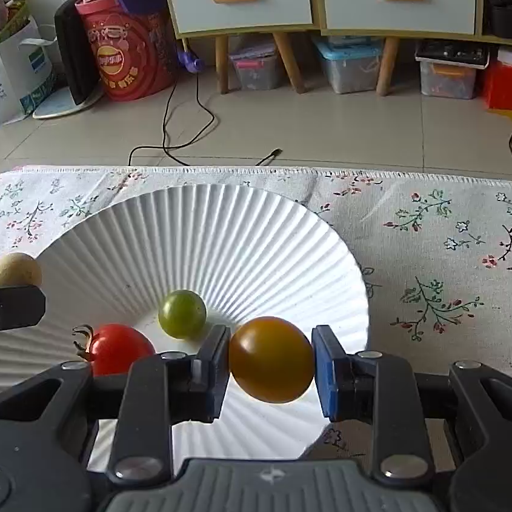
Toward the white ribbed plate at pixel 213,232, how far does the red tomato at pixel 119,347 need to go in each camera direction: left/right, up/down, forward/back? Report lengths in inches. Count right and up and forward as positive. [1.6, 2.2, 2.7]
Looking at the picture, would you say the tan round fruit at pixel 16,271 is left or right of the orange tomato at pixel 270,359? left
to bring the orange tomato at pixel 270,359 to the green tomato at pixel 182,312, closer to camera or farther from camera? farther
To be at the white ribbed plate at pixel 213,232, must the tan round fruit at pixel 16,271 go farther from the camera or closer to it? farther
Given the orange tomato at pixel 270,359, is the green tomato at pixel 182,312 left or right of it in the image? left
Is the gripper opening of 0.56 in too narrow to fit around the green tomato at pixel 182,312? yes
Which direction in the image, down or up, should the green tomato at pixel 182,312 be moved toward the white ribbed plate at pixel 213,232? up
